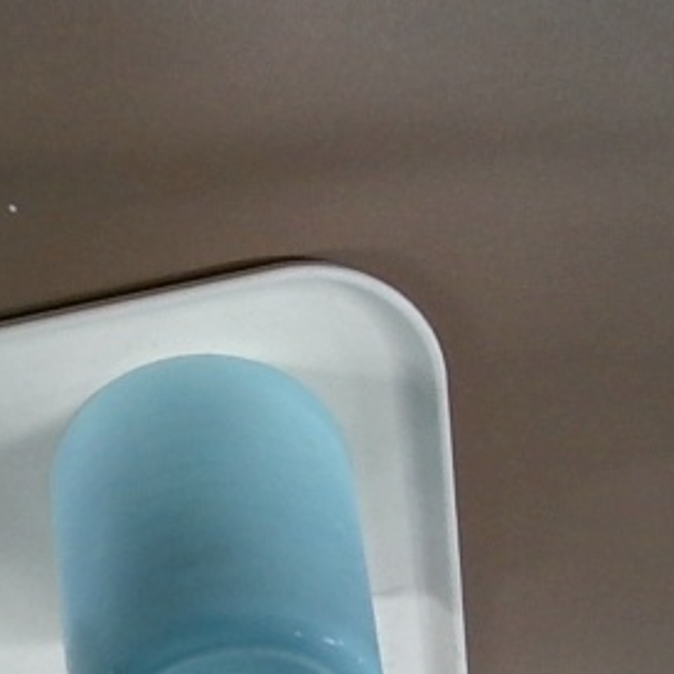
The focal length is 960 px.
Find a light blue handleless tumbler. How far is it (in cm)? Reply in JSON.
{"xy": [217, 608], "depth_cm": 16.0}
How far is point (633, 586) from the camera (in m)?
0.279
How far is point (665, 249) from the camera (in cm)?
23.0
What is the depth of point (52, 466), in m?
0.235
